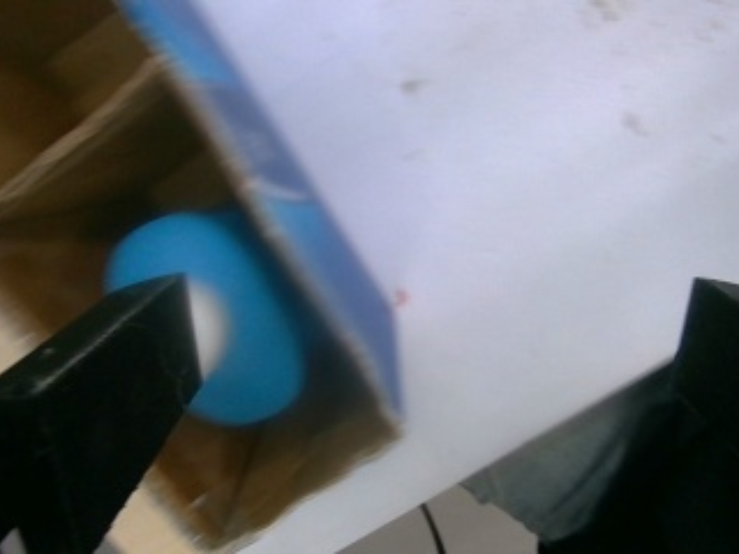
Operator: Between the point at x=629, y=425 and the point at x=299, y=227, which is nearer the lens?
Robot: the point at x=299, y=227
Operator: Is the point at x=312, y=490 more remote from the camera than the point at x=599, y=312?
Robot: no
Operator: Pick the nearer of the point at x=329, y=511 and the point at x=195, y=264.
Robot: the point at x=195, y=264
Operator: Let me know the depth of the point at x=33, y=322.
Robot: 17.8 cm
